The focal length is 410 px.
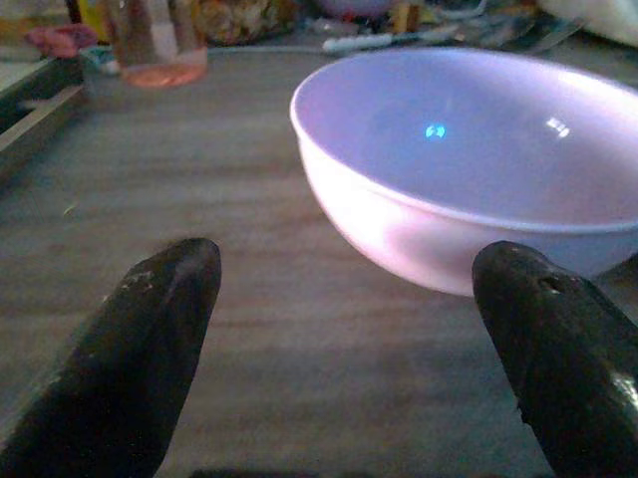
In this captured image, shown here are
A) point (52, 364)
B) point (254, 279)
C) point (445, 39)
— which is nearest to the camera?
point (52, 364)

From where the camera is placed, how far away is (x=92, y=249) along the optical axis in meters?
0.17

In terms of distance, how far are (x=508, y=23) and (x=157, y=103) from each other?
0.37 metres

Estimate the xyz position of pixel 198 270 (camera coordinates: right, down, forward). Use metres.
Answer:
(-0.025, 0.007, 0.084)

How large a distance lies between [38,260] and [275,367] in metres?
0.11

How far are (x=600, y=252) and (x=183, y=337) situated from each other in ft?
0.34

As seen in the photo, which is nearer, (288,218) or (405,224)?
(405,224)

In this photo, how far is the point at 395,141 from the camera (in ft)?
0.65

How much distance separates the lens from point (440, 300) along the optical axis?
14.7 cm

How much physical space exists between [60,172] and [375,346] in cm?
18.9

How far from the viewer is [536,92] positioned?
7.41 inches

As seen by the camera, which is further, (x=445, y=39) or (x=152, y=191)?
(x=445, y=39)

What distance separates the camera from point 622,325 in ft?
0.21

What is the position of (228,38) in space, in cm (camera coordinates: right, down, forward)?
(-8.9, -19.2, 38.5)

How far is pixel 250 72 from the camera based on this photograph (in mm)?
338

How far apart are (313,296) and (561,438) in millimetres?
94

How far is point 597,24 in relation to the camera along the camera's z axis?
395 millimetres

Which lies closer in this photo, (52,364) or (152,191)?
(52,364)

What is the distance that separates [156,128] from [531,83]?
0.700 ft

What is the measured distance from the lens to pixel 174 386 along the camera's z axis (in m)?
0.07

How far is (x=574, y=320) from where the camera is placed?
6.5 centimetres

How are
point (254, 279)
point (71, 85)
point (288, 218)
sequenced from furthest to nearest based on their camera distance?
point (71, 85) → point (288, 218) → point (254, 279)

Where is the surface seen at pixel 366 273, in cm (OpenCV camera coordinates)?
(1.7, 1.3, 15.7)
